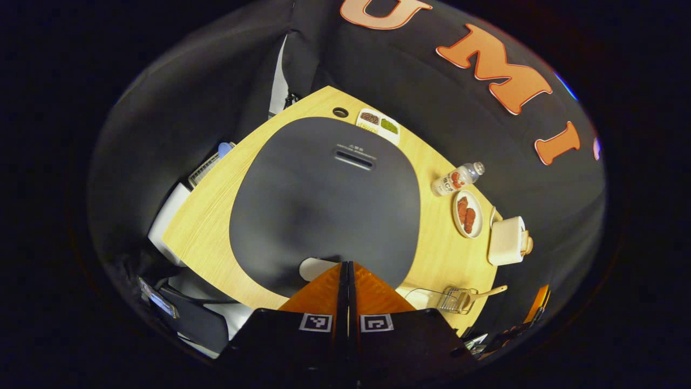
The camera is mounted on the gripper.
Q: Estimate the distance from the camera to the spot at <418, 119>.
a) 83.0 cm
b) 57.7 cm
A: b
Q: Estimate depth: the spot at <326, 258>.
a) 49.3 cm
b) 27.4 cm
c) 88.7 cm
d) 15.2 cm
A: d
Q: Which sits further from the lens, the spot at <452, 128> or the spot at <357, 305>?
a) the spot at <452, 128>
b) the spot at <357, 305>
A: a
